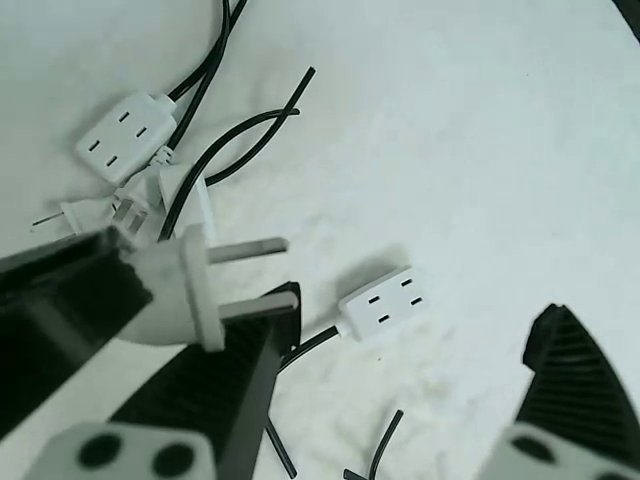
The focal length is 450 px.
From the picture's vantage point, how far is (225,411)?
0.271ft

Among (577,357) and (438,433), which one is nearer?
(577,357)

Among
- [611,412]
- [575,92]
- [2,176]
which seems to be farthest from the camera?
[575,92]

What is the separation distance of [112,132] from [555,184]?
276 millimetres

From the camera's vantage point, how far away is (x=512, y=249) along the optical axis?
293 millimetres

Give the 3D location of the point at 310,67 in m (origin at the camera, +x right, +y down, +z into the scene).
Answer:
(-0.012, -0.106, 0.277)

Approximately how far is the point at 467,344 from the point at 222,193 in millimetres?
176

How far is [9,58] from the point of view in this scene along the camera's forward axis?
0.25m

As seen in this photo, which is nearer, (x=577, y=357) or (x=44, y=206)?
(x=577, y=357)

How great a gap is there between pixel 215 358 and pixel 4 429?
0.130 ft

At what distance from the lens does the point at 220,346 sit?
98 millimetres

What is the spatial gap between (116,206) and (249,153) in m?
0.08

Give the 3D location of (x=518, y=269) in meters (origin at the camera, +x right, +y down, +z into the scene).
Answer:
(0.122, 0.019, 0.292)

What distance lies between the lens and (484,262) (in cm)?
28.9

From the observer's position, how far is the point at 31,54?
251mm

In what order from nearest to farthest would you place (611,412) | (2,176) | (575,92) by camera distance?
(611,412) → (2,176) → (575,92)

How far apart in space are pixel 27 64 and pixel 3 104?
0.03 meters

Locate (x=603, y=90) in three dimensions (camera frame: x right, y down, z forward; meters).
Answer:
(0.192, -0.106, 0.318)

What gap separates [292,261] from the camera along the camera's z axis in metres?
0.27

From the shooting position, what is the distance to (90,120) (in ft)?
0.83

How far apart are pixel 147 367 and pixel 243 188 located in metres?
0.11

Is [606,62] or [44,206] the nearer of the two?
[44,206]

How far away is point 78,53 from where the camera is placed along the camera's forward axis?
255 mm
